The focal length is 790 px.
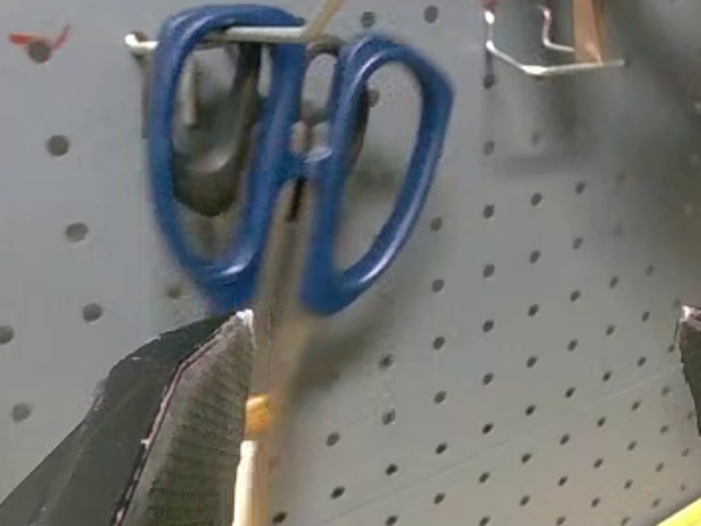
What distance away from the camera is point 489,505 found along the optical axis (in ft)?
1.16

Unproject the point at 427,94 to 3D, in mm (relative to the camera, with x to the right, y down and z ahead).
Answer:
(22, -47, 217)

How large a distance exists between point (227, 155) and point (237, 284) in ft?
0.11

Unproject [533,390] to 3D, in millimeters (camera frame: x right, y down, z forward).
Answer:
(81, 56, 341)

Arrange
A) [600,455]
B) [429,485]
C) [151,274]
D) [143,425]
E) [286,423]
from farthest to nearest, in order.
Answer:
[600,455] > [429,485] > [286,423] > [151,274] > [143,425]

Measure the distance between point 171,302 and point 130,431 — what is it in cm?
16.9

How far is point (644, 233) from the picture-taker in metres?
0.34

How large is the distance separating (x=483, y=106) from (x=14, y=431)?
0.600 ft

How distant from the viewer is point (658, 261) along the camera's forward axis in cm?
35.5

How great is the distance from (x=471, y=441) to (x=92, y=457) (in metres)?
0.28

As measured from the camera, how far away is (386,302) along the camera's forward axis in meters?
0.28

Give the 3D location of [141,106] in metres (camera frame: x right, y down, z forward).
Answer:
(-0.057, -0.043, 0.218)

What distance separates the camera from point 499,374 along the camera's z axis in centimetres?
32.7

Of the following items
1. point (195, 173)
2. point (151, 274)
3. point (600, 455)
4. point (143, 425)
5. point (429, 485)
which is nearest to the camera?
point (143, 425)

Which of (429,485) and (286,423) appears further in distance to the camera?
(429,485)

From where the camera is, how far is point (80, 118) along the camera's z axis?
212mm

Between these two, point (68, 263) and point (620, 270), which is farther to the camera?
point (620, 270)

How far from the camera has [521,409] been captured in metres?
0.34

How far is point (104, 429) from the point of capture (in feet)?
0.24

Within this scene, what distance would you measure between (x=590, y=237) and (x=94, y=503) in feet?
0.95

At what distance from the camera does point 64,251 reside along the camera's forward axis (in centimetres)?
22.0

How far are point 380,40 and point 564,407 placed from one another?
220 millimetres
